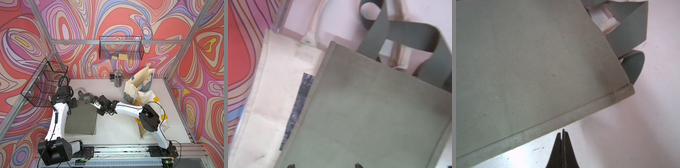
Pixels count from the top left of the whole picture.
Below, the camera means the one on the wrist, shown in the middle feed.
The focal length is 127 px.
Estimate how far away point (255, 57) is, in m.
0.314
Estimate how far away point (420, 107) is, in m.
0.226
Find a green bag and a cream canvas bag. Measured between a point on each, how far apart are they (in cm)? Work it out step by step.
Green bag: pixel (367, 116), depth ≈ 24.0 cm
Cream canvas bag: pixel (275, 107), depth ≈ 27.6 cm
Gap in the image plane ≈ 18.9 cm
Depth gap = 27.6 - 24.0 = 3.6 cm
Distance = √(gap in the image plane² + depth gap²) = √(18.9² + 3.6²) = 19.2 cm
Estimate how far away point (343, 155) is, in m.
0.244
